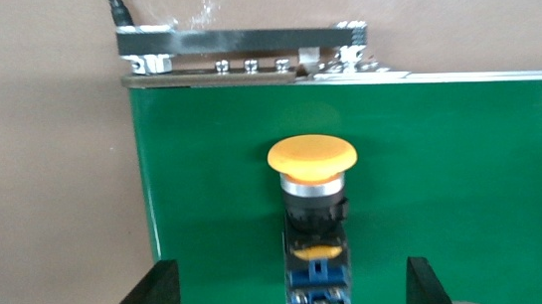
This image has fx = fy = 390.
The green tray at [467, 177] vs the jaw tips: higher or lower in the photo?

Higher.

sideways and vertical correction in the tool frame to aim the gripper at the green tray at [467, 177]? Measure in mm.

Right: 88 millimeters, up: 30 millimeters.

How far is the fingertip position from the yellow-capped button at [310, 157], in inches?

1.9 inches.

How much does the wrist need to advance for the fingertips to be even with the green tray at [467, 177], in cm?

4.0 centimeters.

